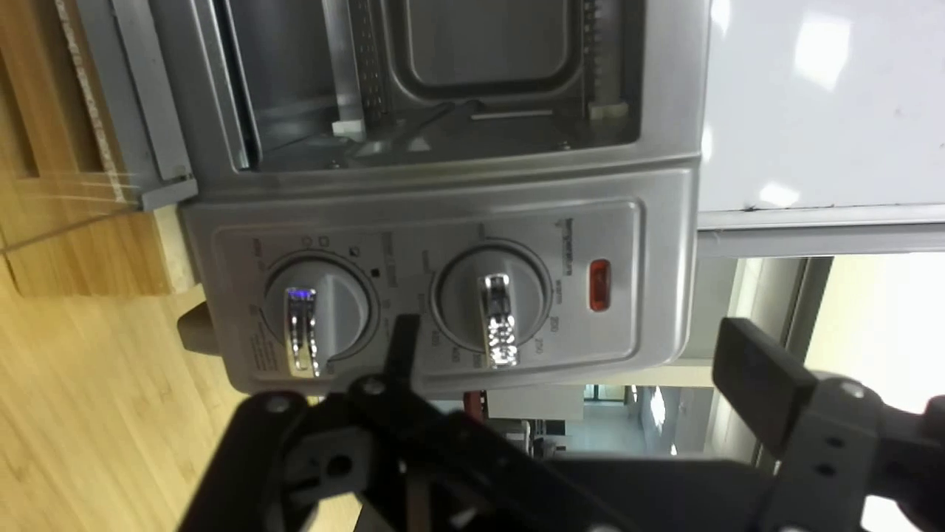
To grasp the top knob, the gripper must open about 4 centimeters.
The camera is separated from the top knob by 17 centimeters.
